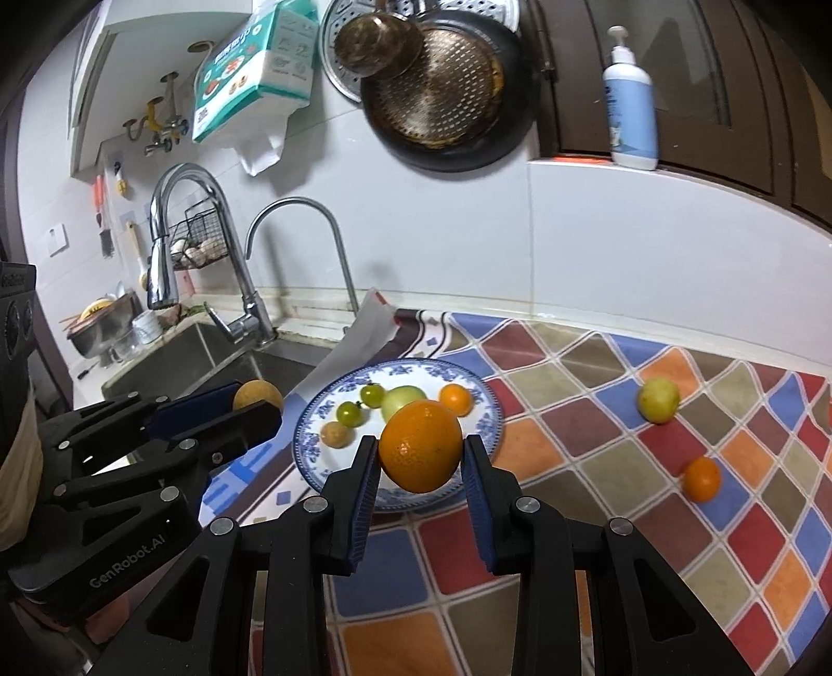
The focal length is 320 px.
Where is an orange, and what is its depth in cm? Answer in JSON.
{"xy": [420, 444], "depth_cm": 10.7}
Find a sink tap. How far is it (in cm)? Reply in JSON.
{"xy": [163, 294], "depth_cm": 29.6}
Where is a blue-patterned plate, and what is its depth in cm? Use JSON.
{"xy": [316, 460], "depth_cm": 29.2}
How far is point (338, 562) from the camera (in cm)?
6.5
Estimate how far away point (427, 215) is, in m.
0.401
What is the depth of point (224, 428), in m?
0.113
